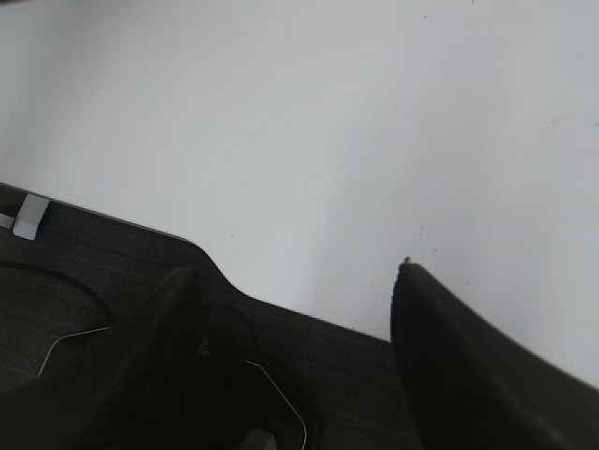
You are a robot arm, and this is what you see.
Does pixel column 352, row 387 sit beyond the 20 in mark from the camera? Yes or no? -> yes
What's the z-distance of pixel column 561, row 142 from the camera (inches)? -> 12.2 in
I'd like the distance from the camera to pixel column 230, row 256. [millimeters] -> 316 mm
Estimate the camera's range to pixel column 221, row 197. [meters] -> 0.327 m
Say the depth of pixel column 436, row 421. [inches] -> 3.7 in
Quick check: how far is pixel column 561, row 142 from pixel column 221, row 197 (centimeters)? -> 23.5 cm
